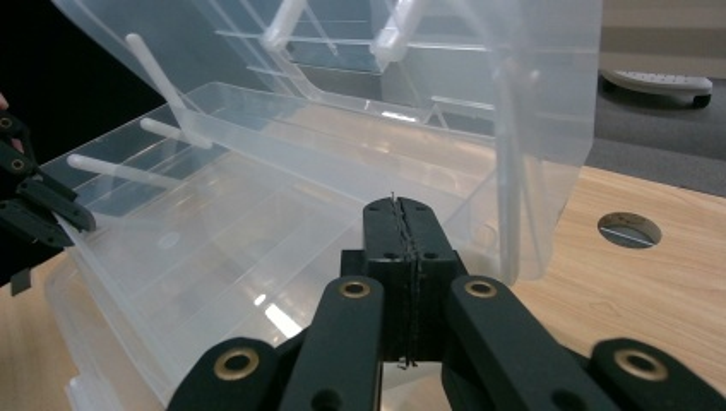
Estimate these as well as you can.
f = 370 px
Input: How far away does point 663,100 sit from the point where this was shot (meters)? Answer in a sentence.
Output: The depth of point 663,100 is 1.494 m.
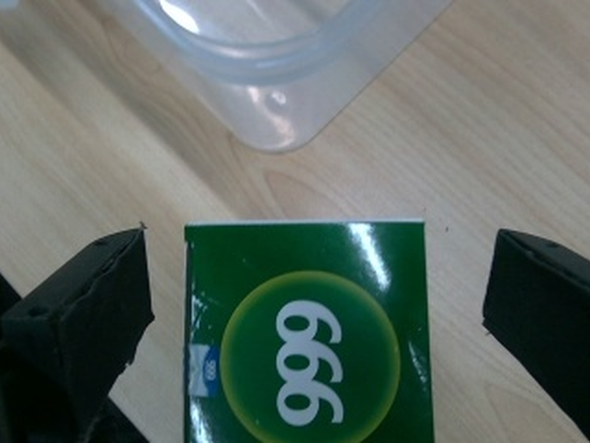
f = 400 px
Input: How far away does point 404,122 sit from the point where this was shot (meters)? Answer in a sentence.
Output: The depth of point 404,122 is 0.207 m.
